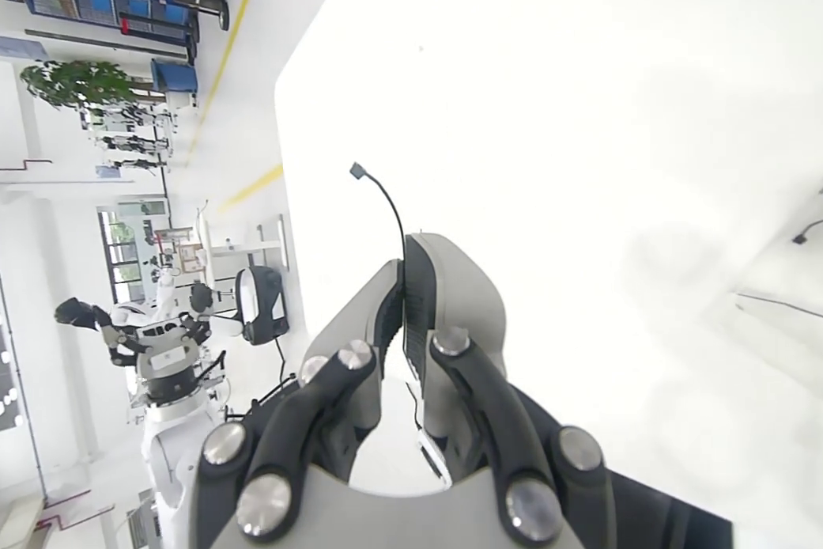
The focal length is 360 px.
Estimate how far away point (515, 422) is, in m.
0.07
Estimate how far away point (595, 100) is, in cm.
25.0
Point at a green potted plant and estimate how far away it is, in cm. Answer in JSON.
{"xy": [77, 84], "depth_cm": 459.2}
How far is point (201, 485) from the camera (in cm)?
6.6
